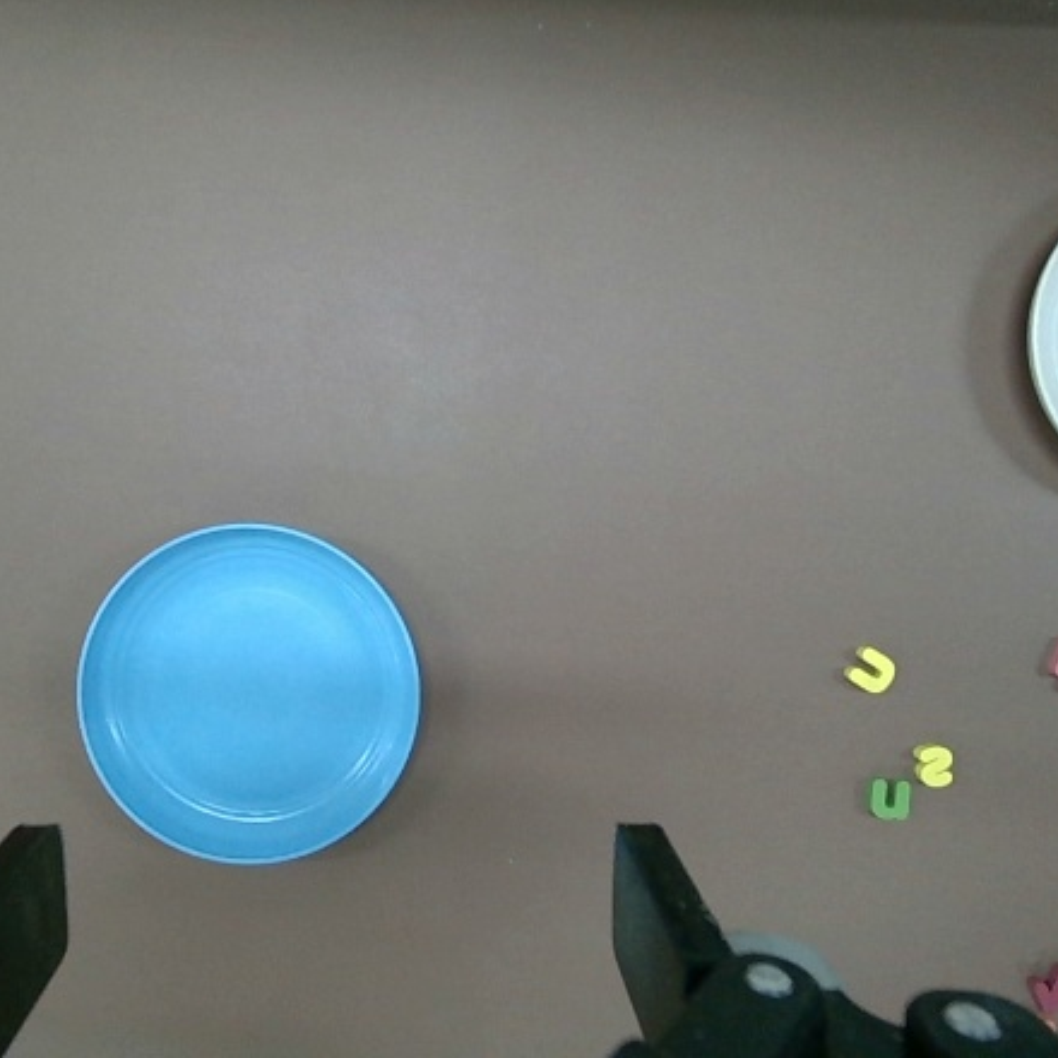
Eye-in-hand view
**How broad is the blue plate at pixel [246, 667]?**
19.8cm

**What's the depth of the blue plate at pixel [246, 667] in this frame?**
55.6cm

